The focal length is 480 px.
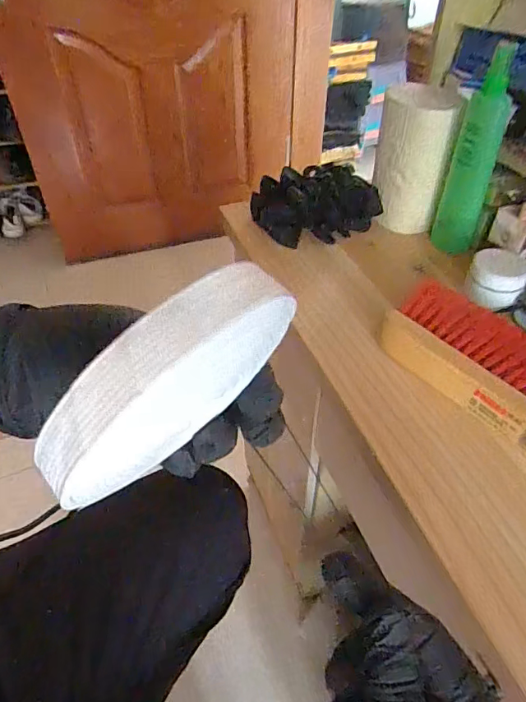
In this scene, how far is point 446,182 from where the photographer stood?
0.533m

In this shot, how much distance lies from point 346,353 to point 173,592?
285mm

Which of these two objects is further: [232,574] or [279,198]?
[279,198]

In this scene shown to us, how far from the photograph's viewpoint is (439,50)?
1.852 feet

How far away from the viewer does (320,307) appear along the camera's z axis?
0.505 meters

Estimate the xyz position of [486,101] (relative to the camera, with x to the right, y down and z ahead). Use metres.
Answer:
(0.211, -0.235, 0.454)

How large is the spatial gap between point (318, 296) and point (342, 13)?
2.362m

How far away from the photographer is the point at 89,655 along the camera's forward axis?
40.9 centimetres

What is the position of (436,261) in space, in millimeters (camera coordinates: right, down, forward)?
(201, -103, 557)

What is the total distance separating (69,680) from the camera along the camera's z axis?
0.392 m

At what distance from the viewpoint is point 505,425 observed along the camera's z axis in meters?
0.367

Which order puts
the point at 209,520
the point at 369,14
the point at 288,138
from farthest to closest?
the point at 369,14 > the point at 288,138 > the point at 209,520

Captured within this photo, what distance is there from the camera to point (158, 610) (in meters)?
0.453

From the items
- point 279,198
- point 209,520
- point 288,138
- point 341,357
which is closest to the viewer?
point 341,357

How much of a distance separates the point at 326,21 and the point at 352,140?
2.134ft

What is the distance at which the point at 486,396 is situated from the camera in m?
0.378

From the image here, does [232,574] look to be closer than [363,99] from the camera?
Yes

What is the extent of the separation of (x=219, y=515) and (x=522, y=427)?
0.312 m

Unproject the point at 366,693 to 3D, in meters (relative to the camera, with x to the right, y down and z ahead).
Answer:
(0.040, 0.132, 0.185)

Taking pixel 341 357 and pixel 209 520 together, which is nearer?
pixel 341 357

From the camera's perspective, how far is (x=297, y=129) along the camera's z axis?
2.060m

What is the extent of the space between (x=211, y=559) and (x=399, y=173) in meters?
0.480

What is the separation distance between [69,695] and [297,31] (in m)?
1.931
